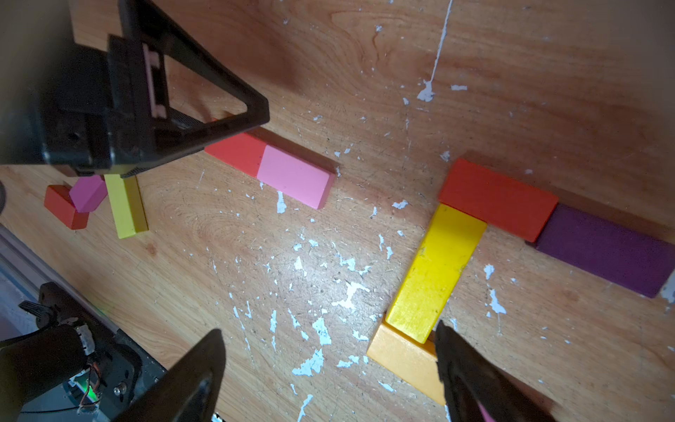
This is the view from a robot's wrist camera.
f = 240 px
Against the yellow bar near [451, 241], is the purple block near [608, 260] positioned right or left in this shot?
right
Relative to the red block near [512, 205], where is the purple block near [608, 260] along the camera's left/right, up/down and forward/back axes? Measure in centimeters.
right 4.4 centimeters, then down 2.8 centimeters, then back 1.3 centimeters
